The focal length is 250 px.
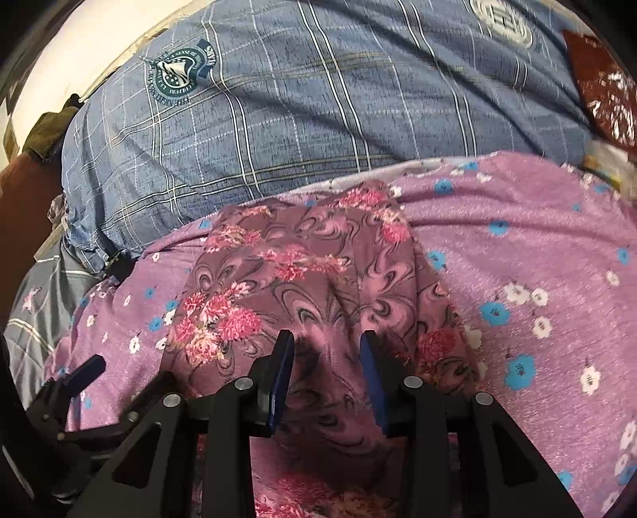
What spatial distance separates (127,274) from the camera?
1.264ft

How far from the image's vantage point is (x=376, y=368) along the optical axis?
0.09 m

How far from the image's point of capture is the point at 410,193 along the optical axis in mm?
243

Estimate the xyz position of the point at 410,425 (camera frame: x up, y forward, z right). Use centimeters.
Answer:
(-4.7, 6.2, 2.7)

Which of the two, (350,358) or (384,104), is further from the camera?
(384,104)

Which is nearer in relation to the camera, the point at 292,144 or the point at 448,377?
the point at 448,377

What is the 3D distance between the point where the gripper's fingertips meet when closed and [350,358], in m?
0.02

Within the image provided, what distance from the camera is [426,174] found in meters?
0.25

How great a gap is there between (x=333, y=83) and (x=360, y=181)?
0.14 meters

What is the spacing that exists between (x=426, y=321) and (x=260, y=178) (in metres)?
0.28

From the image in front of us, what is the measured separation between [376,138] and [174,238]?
327mm

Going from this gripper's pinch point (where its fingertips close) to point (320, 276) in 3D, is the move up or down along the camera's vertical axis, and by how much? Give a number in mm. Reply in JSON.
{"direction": "up", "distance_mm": 34}

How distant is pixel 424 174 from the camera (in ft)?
0.82

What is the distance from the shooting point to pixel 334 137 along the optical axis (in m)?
0.28

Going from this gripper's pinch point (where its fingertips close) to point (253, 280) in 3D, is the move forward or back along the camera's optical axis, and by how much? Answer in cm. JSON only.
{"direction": "forward", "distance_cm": 3.1}

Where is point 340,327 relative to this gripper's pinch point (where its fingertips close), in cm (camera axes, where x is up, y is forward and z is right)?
(0.6, 0.4, 0.9)

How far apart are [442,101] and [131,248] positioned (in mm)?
588

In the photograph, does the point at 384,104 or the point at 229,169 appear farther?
the point at 229,169

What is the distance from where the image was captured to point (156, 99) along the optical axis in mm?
259

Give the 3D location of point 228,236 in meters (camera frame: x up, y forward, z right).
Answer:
(0.036, 0.230, -0.094)

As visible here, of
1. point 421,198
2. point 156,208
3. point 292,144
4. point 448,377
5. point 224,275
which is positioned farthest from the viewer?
point 156,208

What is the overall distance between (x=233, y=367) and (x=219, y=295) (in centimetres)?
5.6

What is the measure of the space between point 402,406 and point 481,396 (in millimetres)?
30

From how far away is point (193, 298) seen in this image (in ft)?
0.56

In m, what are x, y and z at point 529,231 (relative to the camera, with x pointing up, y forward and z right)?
(0.041, 0.175, 0.203)

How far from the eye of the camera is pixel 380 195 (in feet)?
0.78

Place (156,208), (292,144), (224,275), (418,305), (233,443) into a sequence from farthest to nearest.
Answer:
1. (156,208)
2. (292,144)
3. (224,275)
4. (418,305)
5. (233,443)
